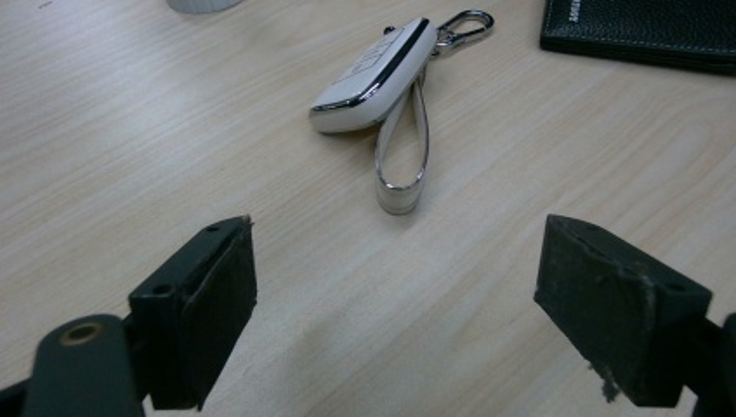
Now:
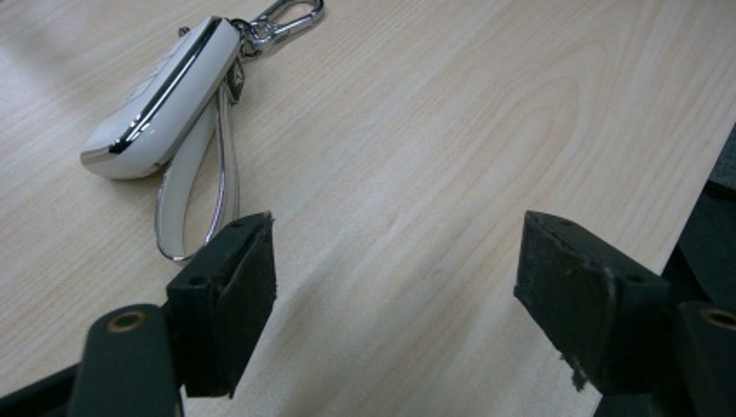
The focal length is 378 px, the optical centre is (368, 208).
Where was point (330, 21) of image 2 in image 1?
[497, 36]
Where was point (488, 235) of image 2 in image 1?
[651, 218]
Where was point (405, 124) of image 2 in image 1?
[568, 121]
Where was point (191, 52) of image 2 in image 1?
[413, 39]
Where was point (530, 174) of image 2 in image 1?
[691, 174]
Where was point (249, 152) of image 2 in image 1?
[432, 127]
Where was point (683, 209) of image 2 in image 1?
out of view
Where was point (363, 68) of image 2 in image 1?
[529, 74]
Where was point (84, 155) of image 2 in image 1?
[315, 109]
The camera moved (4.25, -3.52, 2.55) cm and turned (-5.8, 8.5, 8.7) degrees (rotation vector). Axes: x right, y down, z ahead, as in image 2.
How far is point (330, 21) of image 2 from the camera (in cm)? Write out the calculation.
Match in image 1: (497, 36)
Lens distortion: small
Corrected for the turn = (497, 36) rotated by (5.8, -8.5, -8.7) degrees = (412, -20)
Disparity in x = 412 − 330 = 82 px
Pixels from centre = 412 − 368 = 44 px
Depth = (focal length × move right − pixels from centre × move ahead) ÷ disparity = (378 × 4.25 − 44 × 2.55) ÷ 82 = (1606.5 − 112.2) ÷ 82 = 1494.3 ÷ 82 = 18.2 cm
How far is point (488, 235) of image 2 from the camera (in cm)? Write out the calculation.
Match in image 1: (651, 218)
Lens distortion: small
Corrected for the turn = (651, 218) rotated by (5.8, -8.5, -8.7) degrees = (569, 145)
Disparity in y = 145 − 235 = -90 px
Pixels from centre = 145 − 208 = -63 px
Depth = (focal length × move down − pixels from centre × move ahead) ÷ disparity = (378 × (-3.52) − (-63) × 2.55) ÷ (-90) = (-1330.56 − (-160.65)) ÷ (-90) = -1169.91 ÷ (-90) = 13.0 cm
